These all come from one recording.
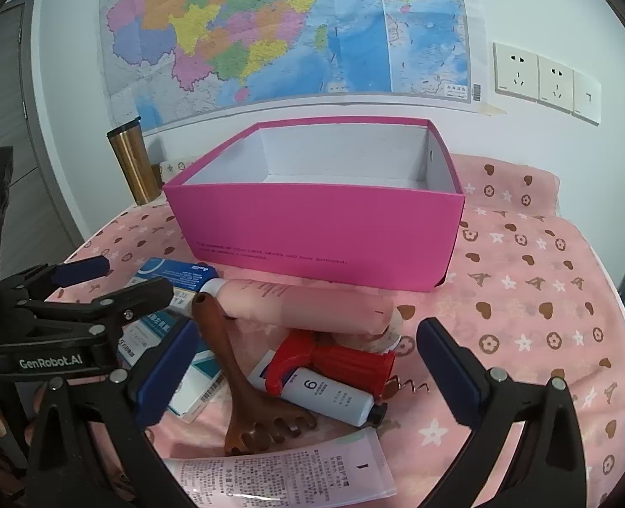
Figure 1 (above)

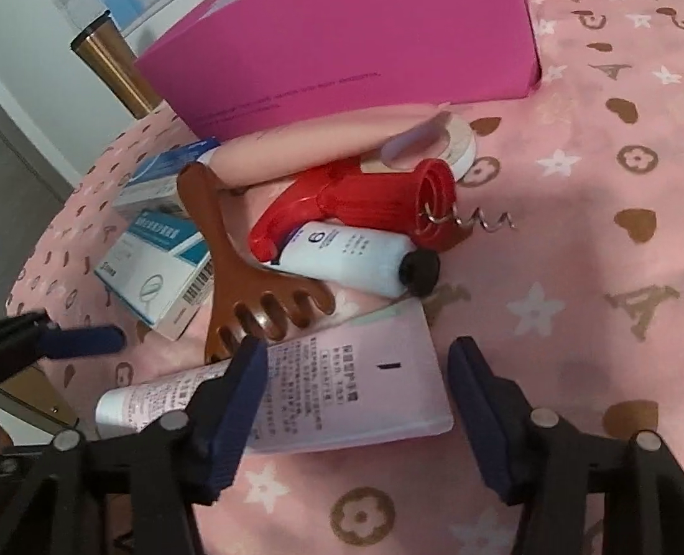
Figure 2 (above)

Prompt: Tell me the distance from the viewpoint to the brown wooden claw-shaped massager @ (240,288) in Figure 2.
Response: 16.4 centimetres

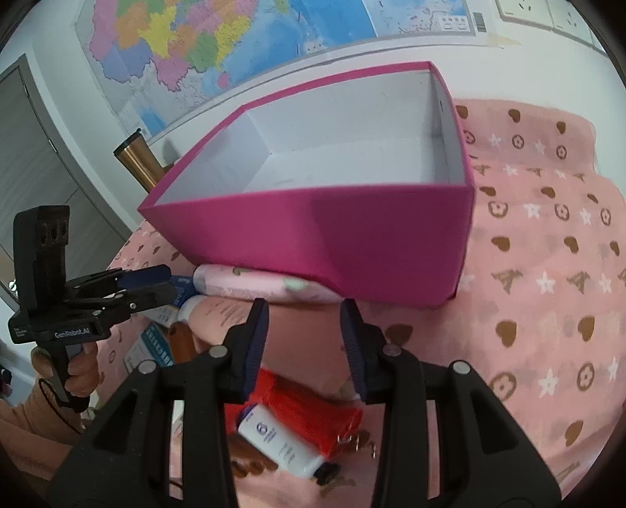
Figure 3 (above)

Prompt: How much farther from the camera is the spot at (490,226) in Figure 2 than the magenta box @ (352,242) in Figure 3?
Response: 2.7 centimetres

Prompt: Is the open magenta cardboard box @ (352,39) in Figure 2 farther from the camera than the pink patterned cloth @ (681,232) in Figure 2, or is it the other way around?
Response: the open magenta cardboard box

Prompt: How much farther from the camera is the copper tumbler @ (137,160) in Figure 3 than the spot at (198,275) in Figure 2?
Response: 23.6 centimetres

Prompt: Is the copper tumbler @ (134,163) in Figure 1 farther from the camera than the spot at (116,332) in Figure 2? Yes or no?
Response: yes

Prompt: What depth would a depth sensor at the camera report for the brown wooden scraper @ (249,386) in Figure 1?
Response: 15.9 centimetres

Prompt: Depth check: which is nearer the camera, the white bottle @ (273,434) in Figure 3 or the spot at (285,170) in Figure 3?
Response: the white bottle @ (273,434) in Figure 3

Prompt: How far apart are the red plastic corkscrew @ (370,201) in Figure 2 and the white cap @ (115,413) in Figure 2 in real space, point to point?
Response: 14.2 centimetres

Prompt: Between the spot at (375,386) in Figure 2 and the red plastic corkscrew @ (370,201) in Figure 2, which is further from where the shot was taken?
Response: the red plastic corkscrew @ (370,201) in Figure 2

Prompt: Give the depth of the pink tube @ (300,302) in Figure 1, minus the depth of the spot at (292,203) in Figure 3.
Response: 8.8 centimetres

